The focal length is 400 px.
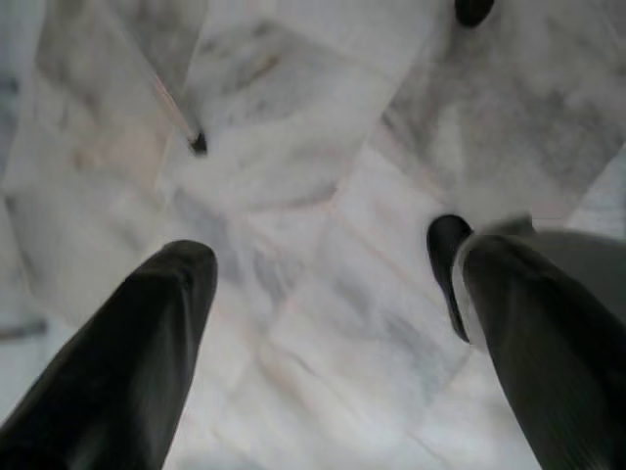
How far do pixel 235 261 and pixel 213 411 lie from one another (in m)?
0.268

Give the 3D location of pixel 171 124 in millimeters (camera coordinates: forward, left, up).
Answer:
(684, 249, 189)

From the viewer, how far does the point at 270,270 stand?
65.7 centimetres

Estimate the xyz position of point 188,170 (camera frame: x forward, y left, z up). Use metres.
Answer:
(0.677, 0.217, 0.108)

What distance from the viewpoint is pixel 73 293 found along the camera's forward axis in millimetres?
797

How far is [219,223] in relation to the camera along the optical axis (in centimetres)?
67.0

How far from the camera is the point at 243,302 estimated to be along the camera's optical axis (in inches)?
26.36

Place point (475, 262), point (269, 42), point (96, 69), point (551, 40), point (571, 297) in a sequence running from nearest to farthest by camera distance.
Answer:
point (571, 297) < point (475, 262) < point (551, 40) < point (269, 42) < point (96, 69)

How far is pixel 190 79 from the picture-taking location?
2.199 feet

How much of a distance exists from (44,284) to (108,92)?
0.414 metres

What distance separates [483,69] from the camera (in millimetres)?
580

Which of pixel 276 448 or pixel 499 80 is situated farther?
pixel 276 448

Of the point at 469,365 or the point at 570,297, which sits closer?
the point at 570,297

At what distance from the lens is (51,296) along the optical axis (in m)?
0.813

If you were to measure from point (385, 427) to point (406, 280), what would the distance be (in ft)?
0.793

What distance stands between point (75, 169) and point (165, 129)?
0.239 metres

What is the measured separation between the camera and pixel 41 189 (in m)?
0.811

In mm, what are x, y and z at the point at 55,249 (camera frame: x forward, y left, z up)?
(808, 532, -30)

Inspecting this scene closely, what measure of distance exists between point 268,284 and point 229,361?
0.154 m

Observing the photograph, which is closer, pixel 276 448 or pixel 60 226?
pixel 276 448

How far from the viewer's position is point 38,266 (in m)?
0.821

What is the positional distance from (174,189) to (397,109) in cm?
39.4

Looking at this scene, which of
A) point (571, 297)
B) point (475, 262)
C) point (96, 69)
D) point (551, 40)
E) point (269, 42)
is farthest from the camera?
point (96, 69)
